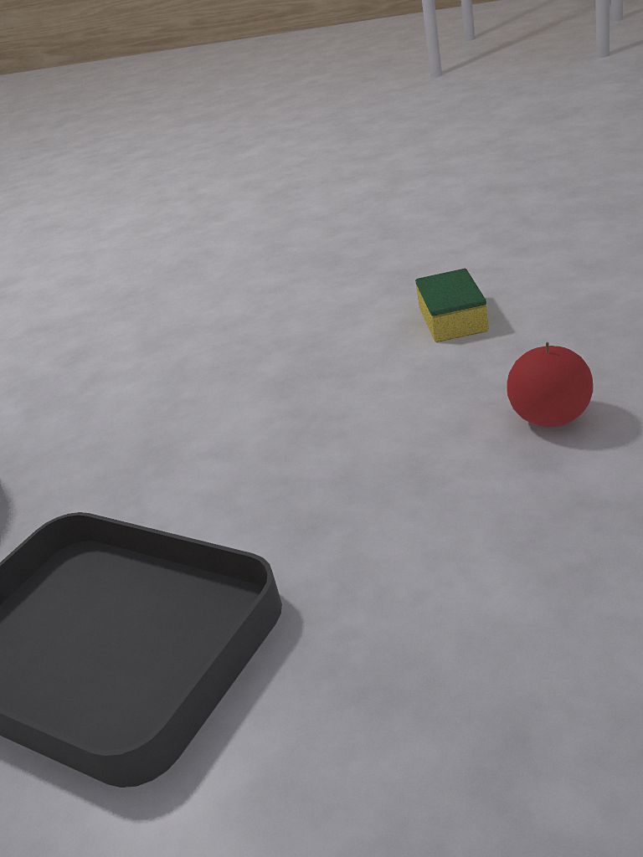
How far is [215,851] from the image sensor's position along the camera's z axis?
499 mm

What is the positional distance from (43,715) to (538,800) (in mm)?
342

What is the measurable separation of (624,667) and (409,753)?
150 mm

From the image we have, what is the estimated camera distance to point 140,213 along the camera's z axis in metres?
1.574

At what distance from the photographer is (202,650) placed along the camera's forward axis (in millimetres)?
630

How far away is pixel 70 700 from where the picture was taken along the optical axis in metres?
0.613

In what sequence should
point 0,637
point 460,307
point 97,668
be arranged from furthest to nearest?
point 460,307
point 0,637
point 97,668

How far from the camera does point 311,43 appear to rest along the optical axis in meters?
2.765

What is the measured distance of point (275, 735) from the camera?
559 millimetres

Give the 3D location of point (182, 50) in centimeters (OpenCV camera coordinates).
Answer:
(-51.3, -140.0, 317.6)

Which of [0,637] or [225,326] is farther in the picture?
[225,326]

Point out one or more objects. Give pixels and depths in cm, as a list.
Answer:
- sponge (452, 305): 93.9 cm

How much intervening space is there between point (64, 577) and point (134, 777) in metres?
0.234

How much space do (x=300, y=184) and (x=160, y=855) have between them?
124.3cm

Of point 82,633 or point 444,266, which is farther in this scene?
point 444,266

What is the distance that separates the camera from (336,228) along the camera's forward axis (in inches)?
51.94

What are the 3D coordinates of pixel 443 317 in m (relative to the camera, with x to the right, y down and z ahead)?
(0.134, -0.122, 0.940)

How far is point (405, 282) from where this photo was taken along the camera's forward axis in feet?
3.627
